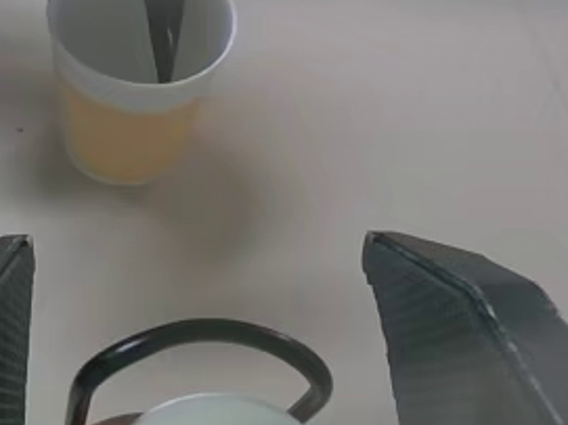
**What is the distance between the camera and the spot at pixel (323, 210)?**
38 cm

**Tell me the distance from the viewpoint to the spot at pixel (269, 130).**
39 cm

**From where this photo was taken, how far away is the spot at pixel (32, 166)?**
35 cm

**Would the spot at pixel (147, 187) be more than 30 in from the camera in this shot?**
nope

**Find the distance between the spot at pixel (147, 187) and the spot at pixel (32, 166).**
5 cm

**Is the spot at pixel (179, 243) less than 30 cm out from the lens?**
nope

